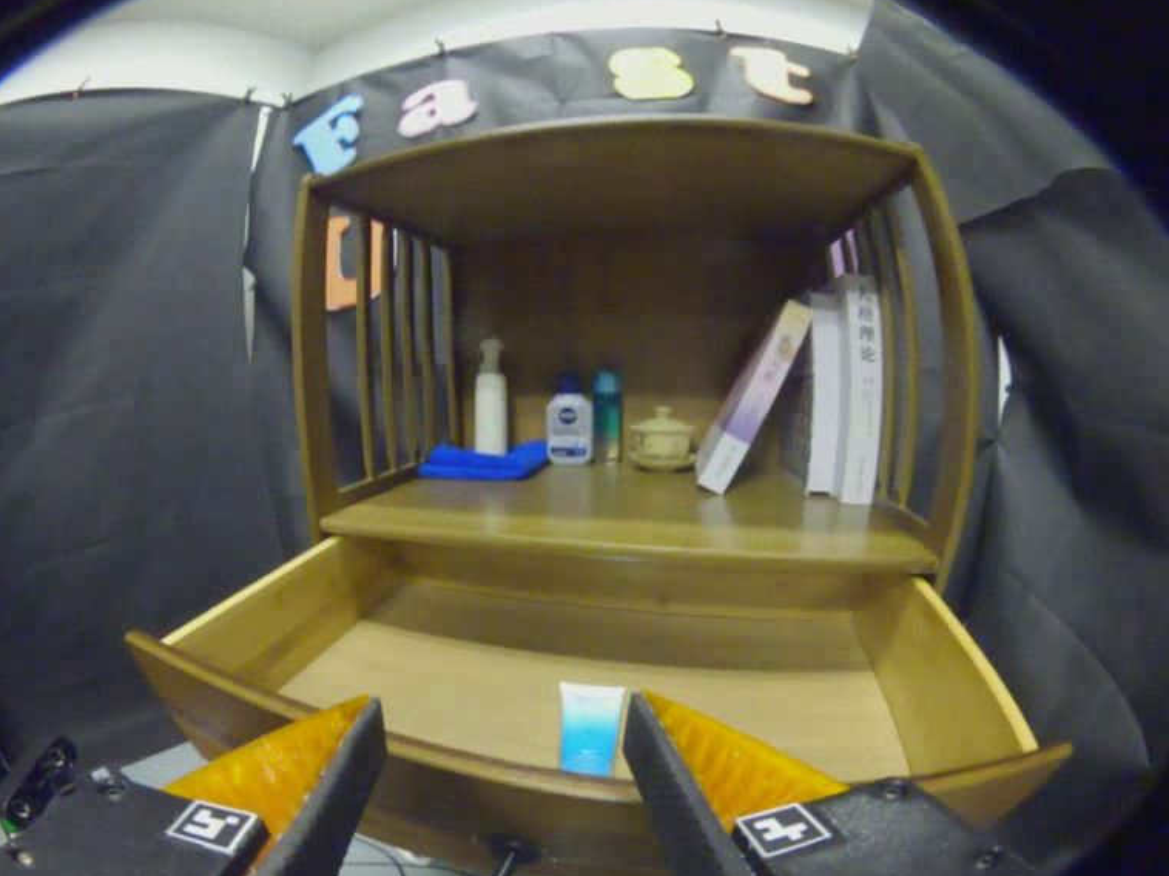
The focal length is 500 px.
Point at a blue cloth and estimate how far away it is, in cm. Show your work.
Position in the image: (452, 463)
Endpoints: (422, 463), (546, 459)
Apparent span = sqrt((546 - 422)**2 + (463 - 459)**2) = 124 px
Actual span ~ 15.6 cm
Distance = focal length * actual span / apparent span = 500 * 15.6 / 124 = 62.9 cm
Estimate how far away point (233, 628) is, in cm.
31.6
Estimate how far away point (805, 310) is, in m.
0.400
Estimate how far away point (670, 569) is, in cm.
45.9
